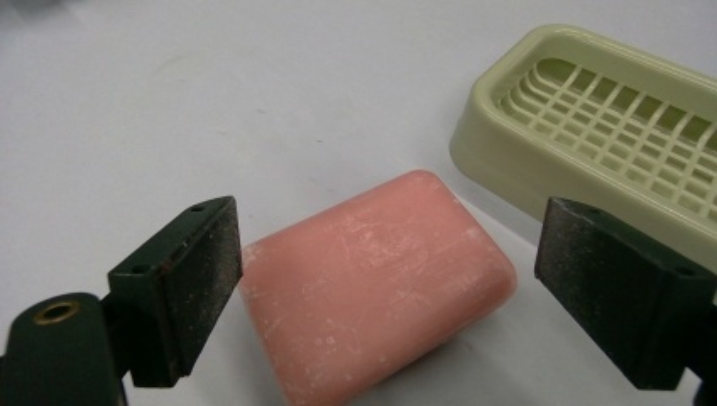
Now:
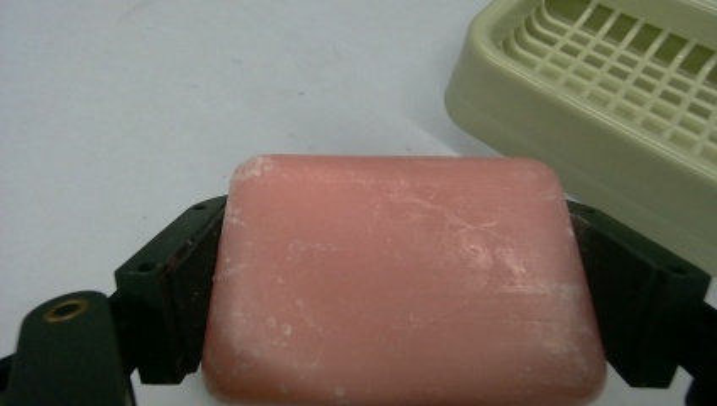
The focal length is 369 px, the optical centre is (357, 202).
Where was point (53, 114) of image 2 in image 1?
[95, 156]
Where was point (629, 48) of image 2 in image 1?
[612, 106]
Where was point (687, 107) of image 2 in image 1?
[665, 160]
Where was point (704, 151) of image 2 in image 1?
[681, 199]
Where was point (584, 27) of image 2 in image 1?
[571, 87]
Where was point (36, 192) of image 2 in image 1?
[78, 226]
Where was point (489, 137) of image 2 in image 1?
[490, 184]
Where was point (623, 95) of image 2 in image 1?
[608, 148]
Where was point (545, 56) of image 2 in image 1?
[538, 113]
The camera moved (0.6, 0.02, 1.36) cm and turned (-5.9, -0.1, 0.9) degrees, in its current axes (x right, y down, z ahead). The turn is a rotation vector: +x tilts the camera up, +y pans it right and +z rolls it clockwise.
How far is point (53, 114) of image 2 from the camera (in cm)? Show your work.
Match in image 1: (95, 156)
Lens distortion: small
Corrected for the turn = (95, 156) rotated by (5.9, 0.1, -0.9) degrees = (90, 121)
Shift in x = 90 - 53 = 37 px
Pixels from centre = 90 - 357 = -267 px
Depth = (focal length * move right - pixels from centre * move ahead) / shift = (369 * 0.6 - (-267) * 1.36) / 37 = (221.4 - (-363.12)) / 37 = 584.52 / 37 = 15.8 cm
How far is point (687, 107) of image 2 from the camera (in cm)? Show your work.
Match in image 1: (665, 160)
Lens distortion: small
Corrected for the turn = (665, 160) rotated by (5.9, 0.1, -0.9) degrees = (671, 116)
Shift in x = 671 - 687 = -16 px
Pixels from centre = 671 - 357 = 314 px
Depth = (focal length * move right - pixels from centre * move ahead) / shift = (369 * 0.6 - 314 * 1.36) / (-16) = (221.4 - 427.04) / (-16) = -205.64 / (-16) = 12.9 cm
